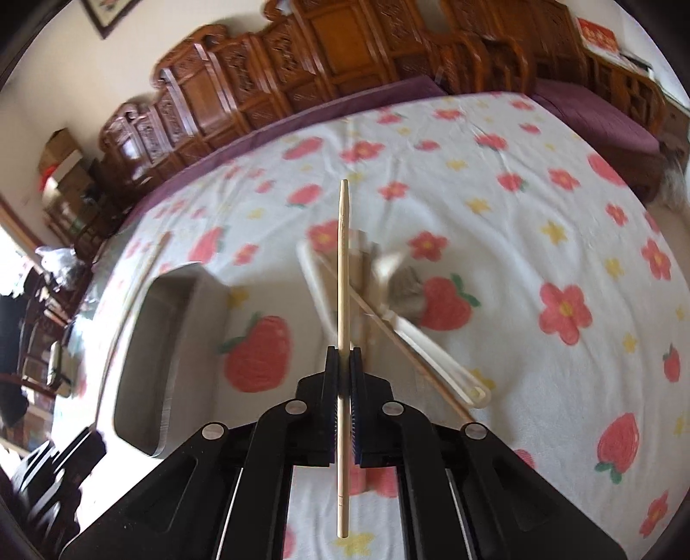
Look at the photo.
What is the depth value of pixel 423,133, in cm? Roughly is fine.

35 cm or so.

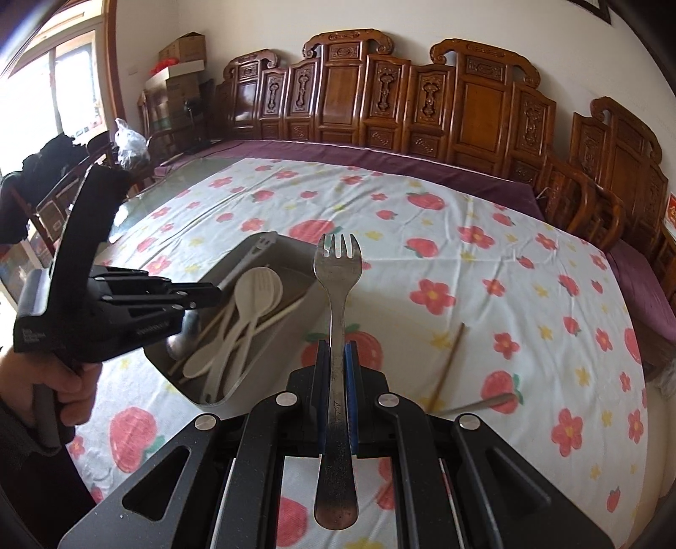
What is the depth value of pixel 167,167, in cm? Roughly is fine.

118 cm or so.

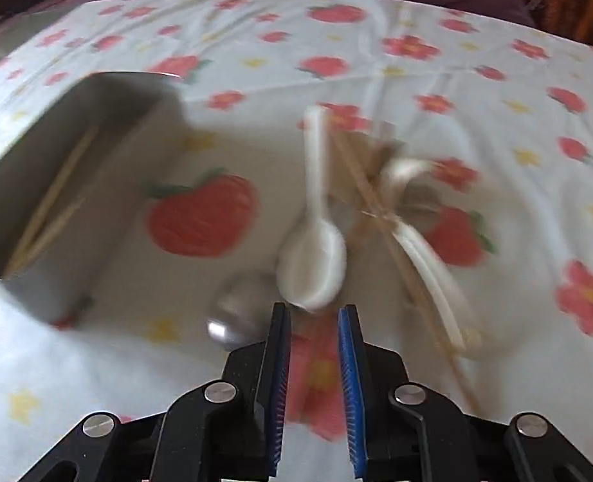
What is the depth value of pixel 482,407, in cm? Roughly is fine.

18 cm or so.

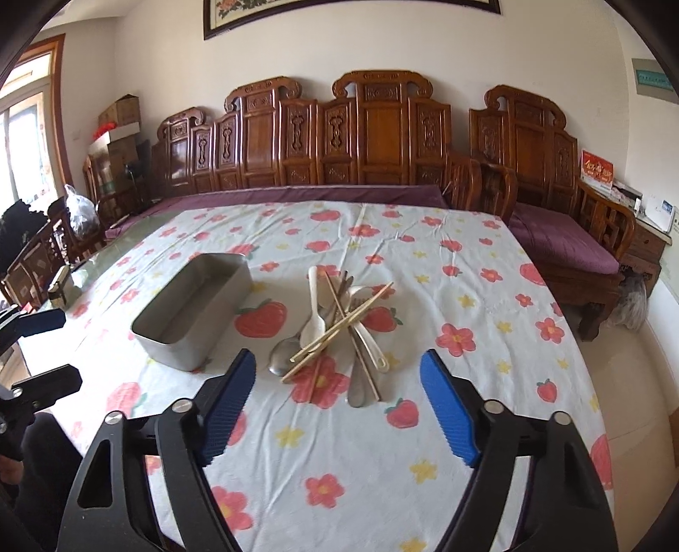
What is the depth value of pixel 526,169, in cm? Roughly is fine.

101 cm or so.

